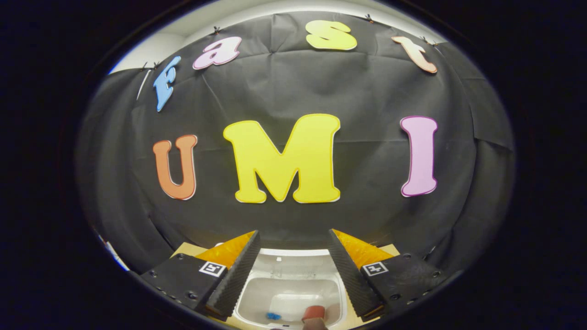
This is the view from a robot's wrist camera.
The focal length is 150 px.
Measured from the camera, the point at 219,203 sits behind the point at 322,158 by 6 cm.
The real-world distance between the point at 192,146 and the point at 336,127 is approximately 49 cm.
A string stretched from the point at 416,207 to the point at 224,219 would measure 74 cm.
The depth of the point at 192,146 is 43 cm.
